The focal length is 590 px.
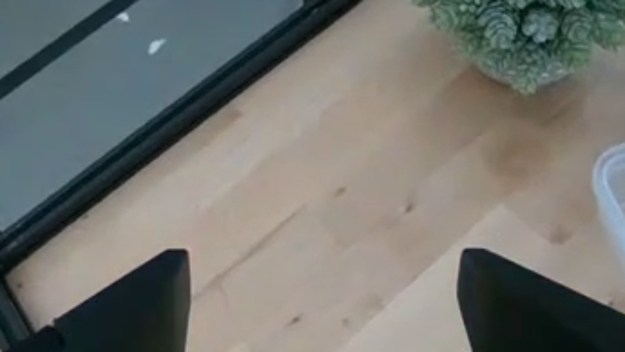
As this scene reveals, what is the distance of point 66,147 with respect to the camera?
1531 mm

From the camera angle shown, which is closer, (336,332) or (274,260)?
(336,332)

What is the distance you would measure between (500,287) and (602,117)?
39.3 cm

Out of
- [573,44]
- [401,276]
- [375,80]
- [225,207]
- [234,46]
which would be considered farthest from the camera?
[234,46]

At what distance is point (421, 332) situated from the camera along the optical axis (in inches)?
14.99

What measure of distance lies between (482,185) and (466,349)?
11.5 cm

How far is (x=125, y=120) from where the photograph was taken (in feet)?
5.07

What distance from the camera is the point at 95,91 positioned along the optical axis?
5.273 feet

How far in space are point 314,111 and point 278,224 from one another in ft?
0.32

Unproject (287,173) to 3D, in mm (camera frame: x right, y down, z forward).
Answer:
(-20, -2, 446)

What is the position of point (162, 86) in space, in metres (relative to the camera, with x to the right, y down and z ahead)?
(-0.414, -0.246, 1.585)

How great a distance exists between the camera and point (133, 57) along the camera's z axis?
165.1 centimetres

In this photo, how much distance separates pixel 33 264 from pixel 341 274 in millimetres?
235

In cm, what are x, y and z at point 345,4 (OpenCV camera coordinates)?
(2.7, -14.7, 50.5)

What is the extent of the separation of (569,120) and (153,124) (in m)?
0.32

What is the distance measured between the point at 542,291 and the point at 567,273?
331 mm

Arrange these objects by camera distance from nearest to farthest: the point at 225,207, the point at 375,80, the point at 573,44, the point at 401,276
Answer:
the point at 573,44 → the point at 401,276 → the point at 225,207 → the point at 375,80

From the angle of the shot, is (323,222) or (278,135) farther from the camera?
(278,135)

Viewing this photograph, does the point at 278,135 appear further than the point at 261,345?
Yes

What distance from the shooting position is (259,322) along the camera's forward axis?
396 mm

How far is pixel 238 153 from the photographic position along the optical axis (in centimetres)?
45.9

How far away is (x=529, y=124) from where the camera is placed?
0.44 meters

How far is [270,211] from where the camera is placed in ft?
1.42
